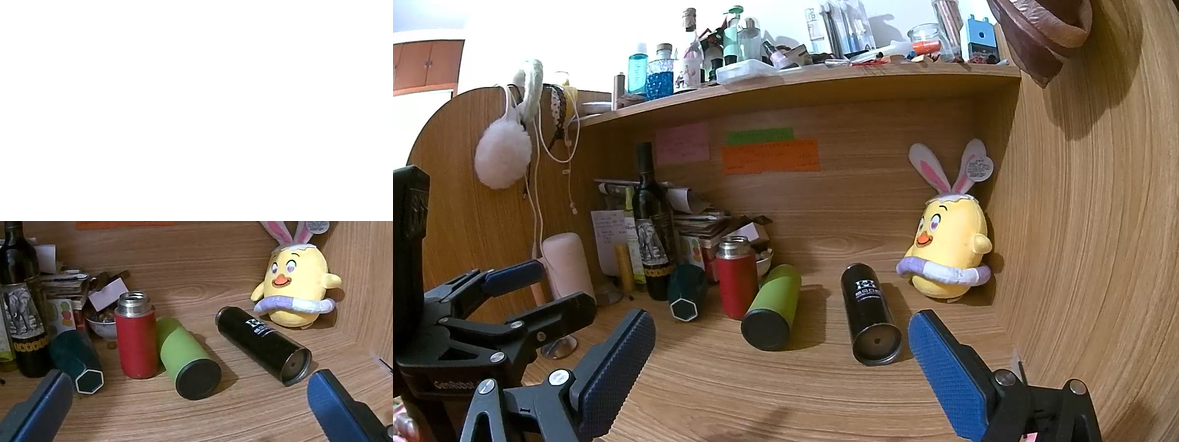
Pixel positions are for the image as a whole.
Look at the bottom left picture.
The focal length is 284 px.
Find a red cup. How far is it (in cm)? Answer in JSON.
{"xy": [136, 337], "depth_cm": 39.0}
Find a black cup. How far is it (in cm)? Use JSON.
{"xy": [261, 346], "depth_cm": 41.7}
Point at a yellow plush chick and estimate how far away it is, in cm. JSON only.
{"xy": [291, 281], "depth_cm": 53.2}
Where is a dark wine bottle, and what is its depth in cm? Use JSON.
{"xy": [20, 288], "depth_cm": 35.2}
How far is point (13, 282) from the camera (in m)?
0.35
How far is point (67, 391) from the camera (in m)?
0.10
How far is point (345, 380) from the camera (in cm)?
38.7
